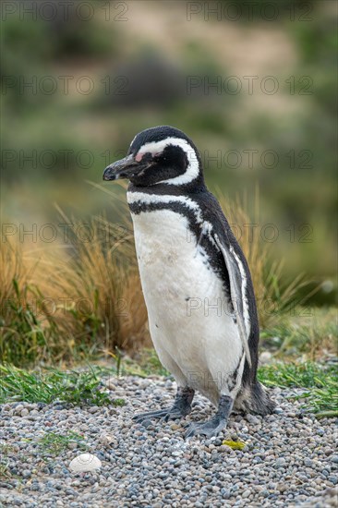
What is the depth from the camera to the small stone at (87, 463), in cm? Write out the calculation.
Edges: (68, 467), (101, 462)
Physical size across the line of sight: about 13.6 cm
Apparent size = sqrt((101 - 68)^2 + (467 - 462)^2) = 33 px
Focal length: about 1780 px
Distance = focal length * physical size / apparent size = 1780 * 13.6 / 33 = 733.6 cm
